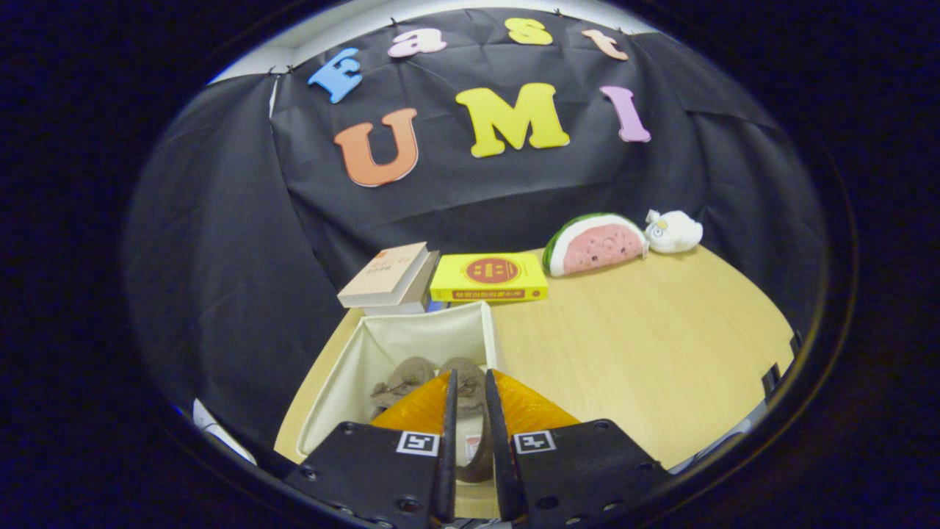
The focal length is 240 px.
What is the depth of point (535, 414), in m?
0.084
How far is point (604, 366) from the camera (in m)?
0.302
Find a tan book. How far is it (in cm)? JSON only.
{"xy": [380, 283], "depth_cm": 49.8}
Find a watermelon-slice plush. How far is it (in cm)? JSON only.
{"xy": [598, 241], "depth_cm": 53.0}
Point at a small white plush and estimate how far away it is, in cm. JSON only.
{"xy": [673, 232], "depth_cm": 48.9}
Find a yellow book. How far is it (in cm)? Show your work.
Location: (474, 276)
Edge pixels: (432, 278), (544, 276)
Span in pixels = sqrt((544 - 432)^2 + (278 - 276)^2) = 112 px
Real span ≈ 25.8 cm
Distance = focal length * real span / span in pixels = 240 * 25.8 / 112 = 55.3 cm
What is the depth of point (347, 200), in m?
0.775
